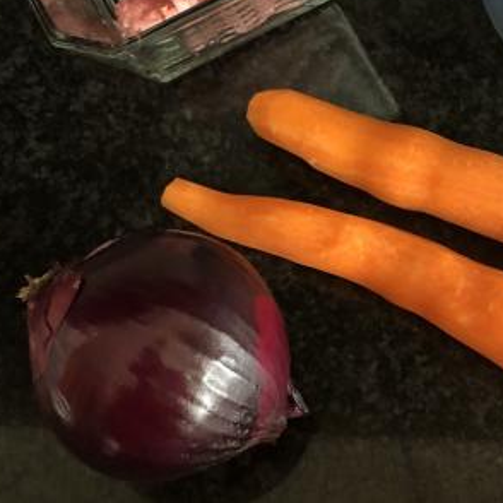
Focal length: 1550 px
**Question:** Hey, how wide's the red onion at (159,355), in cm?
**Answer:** Around 7.5 centimetres, I'd say.

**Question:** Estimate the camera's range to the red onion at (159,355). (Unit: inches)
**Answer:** Somewhere near 16.1 inches.

